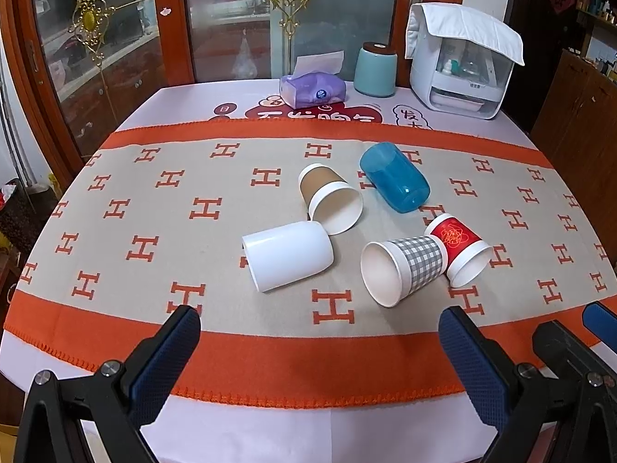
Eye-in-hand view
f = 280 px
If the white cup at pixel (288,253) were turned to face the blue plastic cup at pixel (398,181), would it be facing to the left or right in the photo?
right
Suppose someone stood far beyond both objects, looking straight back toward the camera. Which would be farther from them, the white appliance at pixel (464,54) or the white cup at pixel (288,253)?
the white cup
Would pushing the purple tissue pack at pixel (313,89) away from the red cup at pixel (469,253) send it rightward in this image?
no
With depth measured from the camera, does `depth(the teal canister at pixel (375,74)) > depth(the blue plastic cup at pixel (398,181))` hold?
yes
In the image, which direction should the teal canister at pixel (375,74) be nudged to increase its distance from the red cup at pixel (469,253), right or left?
left
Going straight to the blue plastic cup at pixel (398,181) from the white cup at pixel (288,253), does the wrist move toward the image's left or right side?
right
